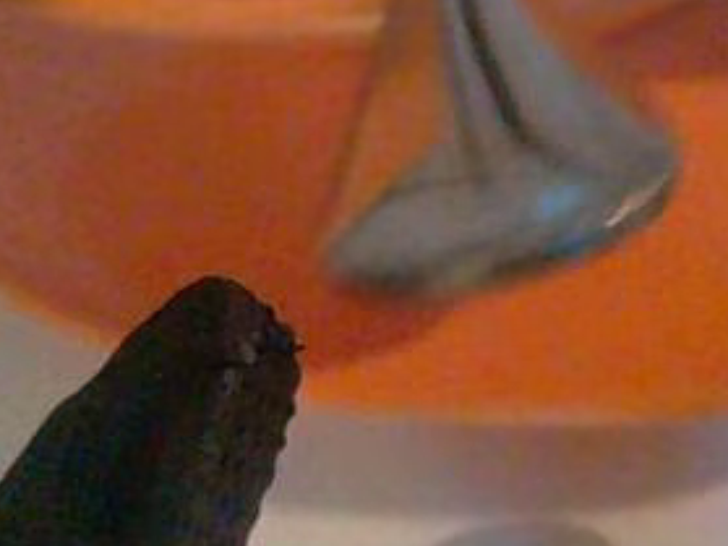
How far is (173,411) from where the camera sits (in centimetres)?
8.1

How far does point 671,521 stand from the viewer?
12.9 centimetres

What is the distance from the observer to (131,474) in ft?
0.24

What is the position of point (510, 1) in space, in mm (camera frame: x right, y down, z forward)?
(13, -24, 93)

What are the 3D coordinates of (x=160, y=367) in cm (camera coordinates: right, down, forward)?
(-1.6, 0.8, 8.6)

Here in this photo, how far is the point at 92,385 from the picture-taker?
0.281ft

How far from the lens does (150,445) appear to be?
76 millimetres

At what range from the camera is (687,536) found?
0.13m

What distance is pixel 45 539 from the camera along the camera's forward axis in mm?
68

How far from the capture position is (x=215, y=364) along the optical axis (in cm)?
8.7

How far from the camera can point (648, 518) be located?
0.426 ft

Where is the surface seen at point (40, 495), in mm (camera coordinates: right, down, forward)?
(-21, 15, 72)
